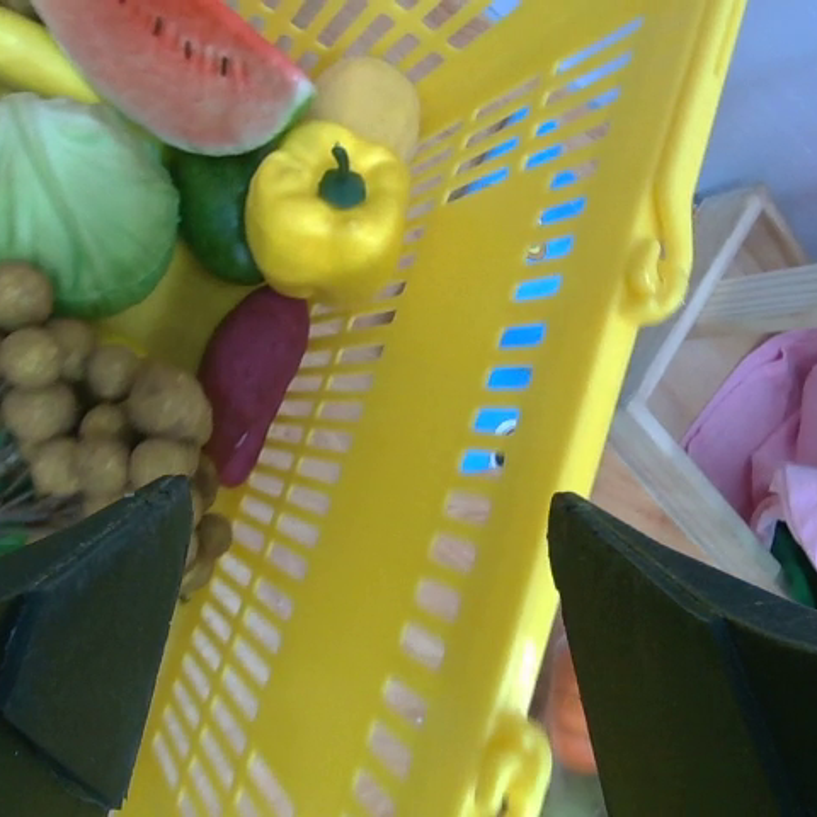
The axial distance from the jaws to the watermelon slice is 20.1 centimeters.
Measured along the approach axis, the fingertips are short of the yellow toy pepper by 16.1 centimeters.
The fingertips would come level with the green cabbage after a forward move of 15.2 centimeters.
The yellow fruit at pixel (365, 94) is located 23.7 centimeters from the end effector's fingertips.
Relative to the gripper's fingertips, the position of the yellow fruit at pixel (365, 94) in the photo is higher.
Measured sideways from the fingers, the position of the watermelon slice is 8.1 centimeters left.
